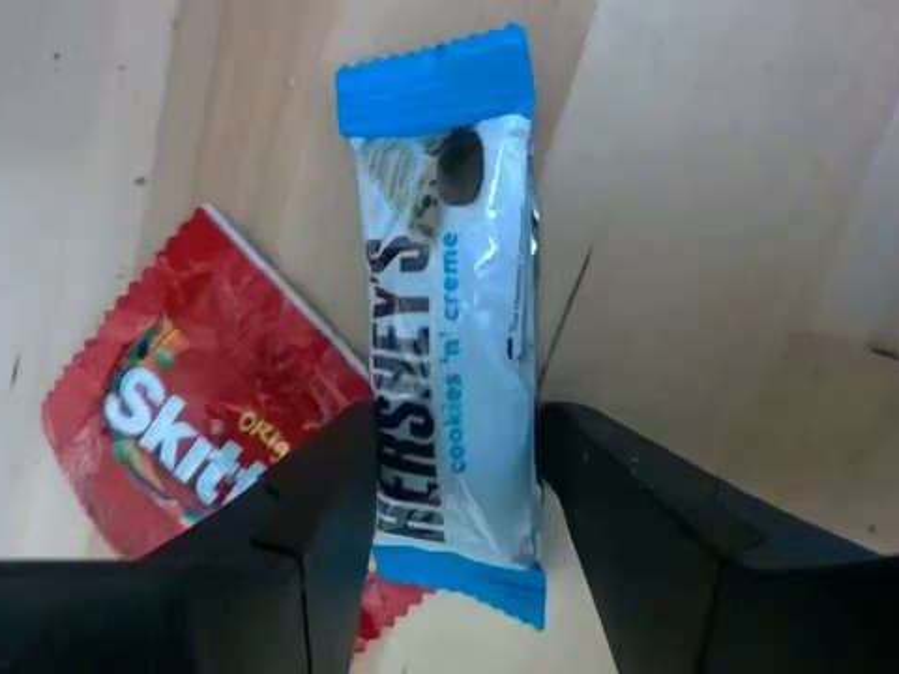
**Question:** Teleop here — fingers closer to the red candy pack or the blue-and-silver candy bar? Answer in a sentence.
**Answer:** The blue-and-silver candy bar is closer.

